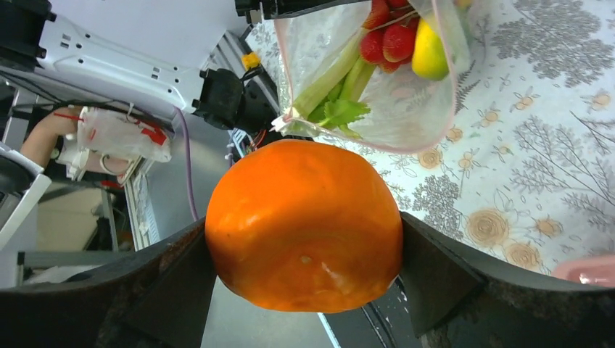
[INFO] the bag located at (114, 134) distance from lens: 28.5 in.
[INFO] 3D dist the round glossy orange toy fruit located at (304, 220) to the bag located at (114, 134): 30.7 in.
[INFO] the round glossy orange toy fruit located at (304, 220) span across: 2.9 in.
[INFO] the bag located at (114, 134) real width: 4.3 in.
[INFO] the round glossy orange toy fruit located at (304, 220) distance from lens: 4.0 in.
